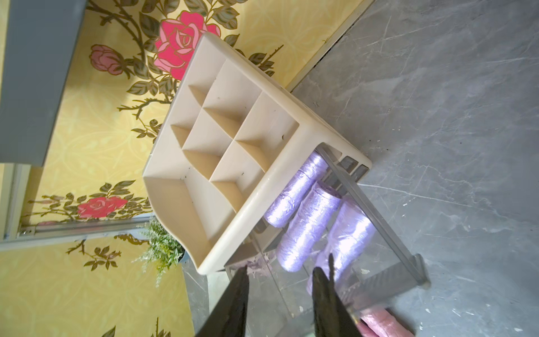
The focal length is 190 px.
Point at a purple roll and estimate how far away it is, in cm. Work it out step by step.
Location: (321, 202)
Opposite edges: (283, 267), (330, 187)
Apparent span = sqrt((330 - 283)^2 + (267 - 187)^2) = 93 px
True span: about 10.5 cm
Depth = focal length * true span / apparent span = 190 * 10.5 / 93 = 21.5 cm
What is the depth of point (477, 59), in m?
0.286
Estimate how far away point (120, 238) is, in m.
0.671
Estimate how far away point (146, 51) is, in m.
0.329
